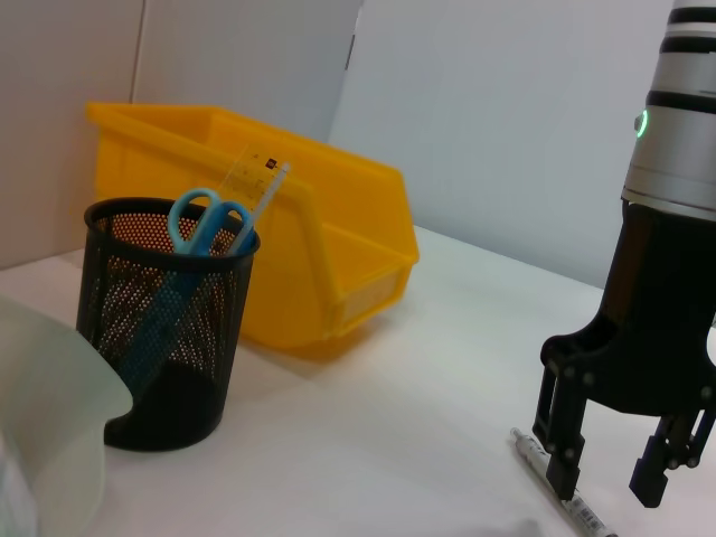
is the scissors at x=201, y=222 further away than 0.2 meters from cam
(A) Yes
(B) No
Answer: A
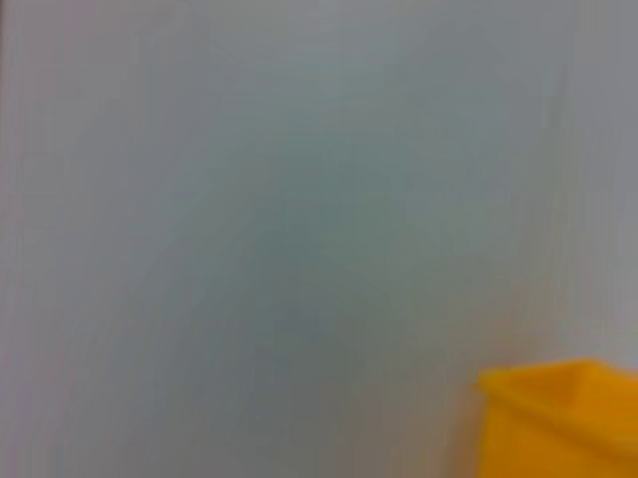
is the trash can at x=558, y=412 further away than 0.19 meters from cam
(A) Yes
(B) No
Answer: A
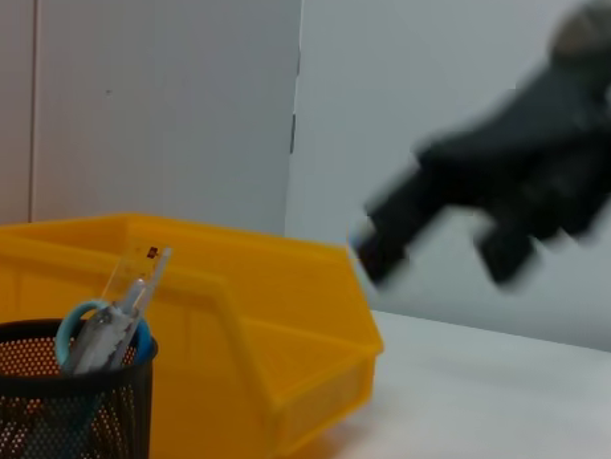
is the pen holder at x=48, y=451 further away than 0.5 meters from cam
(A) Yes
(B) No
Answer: B
